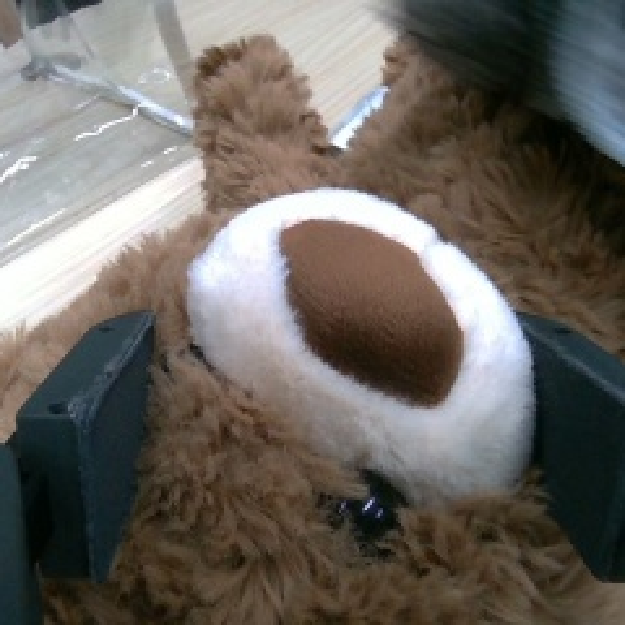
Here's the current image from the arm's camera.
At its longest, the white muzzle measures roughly six centimetres.
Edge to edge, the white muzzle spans four centimetres.
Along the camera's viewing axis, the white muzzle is nine centimetres out.
